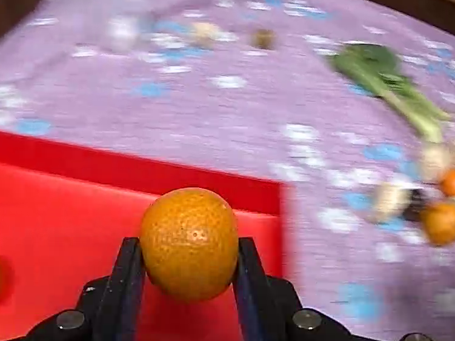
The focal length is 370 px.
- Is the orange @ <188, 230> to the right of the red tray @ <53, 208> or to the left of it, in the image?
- Right.
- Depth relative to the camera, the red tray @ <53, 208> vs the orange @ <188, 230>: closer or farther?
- Farther.
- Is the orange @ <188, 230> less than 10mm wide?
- No.
